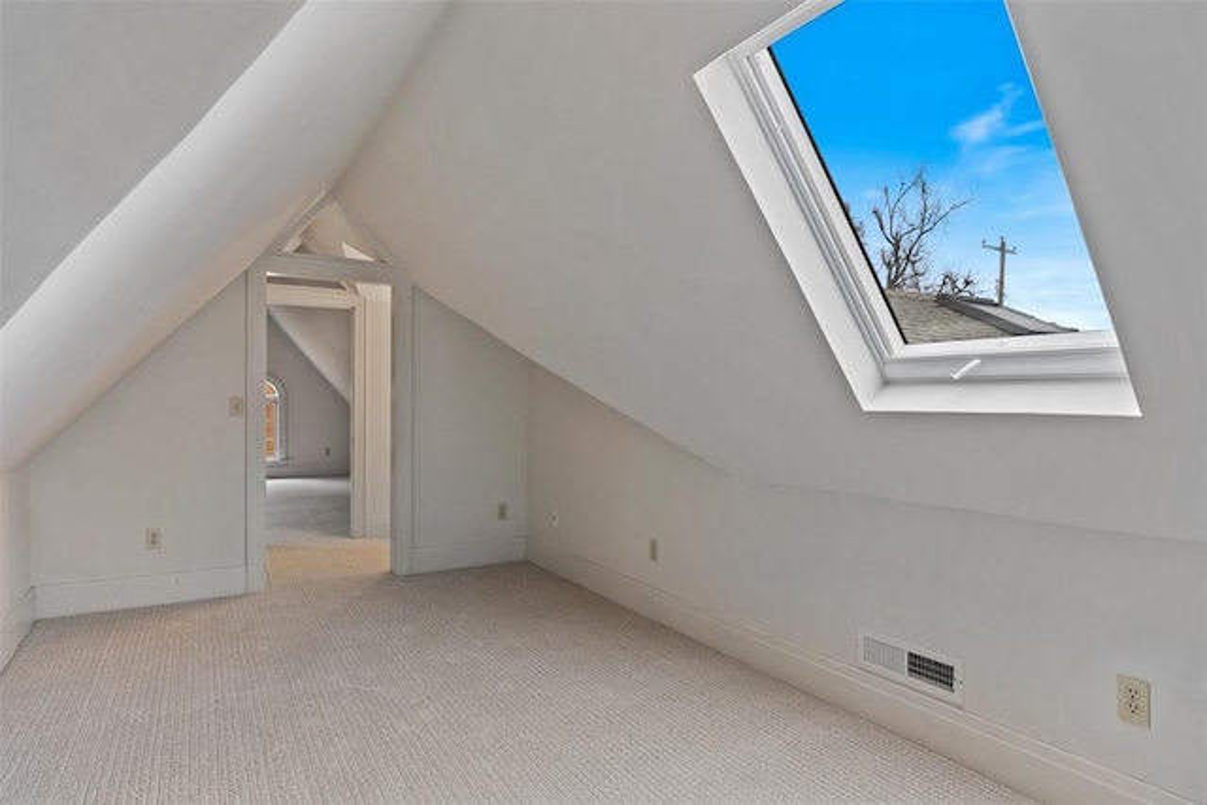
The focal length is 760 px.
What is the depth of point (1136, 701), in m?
1.97
